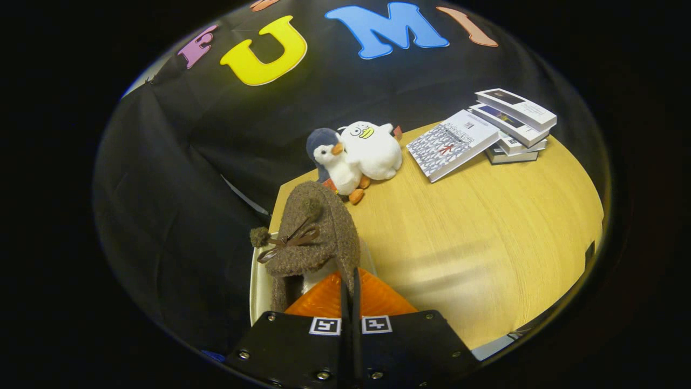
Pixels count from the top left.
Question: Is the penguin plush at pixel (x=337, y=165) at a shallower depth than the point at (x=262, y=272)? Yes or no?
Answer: No

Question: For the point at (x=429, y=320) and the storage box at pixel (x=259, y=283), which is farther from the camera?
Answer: The storage box at pixel (x=259, y=283), by depth.

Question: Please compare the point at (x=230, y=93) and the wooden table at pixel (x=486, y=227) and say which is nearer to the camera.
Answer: The closer one is the wooden table at pixel (x=486, y=227).

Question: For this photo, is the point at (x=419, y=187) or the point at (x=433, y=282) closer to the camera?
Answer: The point at (x=433, y=282), by the look of it.

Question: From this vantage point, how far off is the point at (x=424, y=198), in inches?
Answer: Its depth is about 15.9 inches.

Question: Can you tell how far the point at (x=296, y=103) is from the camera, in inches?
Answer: Somewhere near 20.0 inches.

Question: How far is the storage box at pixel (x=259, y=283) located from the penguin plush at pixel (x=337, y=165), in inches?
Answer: I'd say 14.1 inches.

